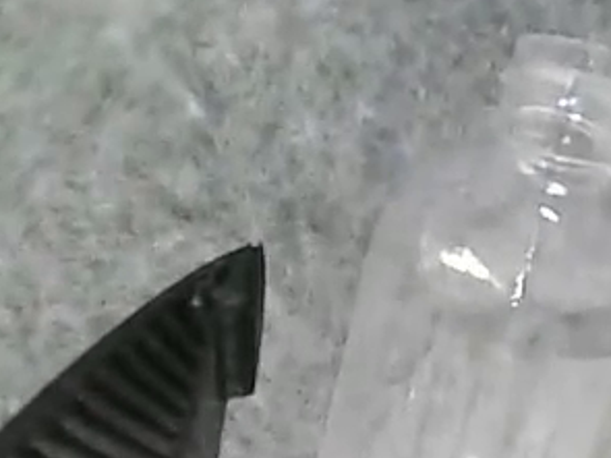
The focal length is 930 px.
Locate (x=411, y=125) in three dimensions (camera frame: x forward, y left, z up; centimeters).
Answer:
(14.6, -1.7, 1.6)

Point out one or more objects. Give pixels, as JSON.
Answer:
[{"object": "clear bottle", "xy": [522, 320]}]

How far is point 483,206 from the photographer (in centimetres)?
15.2

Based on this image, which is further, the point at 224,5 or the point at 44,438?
the point at 224,5

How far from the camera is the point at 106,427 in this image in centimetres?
10.1

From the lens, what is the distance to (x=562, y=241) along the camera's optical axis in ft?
0.508

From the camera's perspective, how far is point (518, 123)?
0.478ft

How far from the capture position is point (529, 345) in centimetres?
16.2

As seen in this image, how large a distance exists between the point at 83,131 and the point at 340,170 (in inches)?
1.60

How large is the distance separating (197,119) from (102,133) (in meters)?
0.015

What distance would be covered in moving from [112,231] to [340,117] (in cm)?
4.2

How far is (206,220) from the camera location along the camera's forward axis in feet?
0.506

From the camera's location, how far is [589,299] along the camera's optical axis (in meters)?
0.159

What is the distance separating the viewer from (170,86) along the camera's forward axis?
5.66 inches

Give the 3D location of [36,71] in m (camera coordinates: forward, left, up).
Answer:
(0.143, 0.041, 0.024)

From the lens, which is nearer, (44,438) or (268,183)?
(44,438)
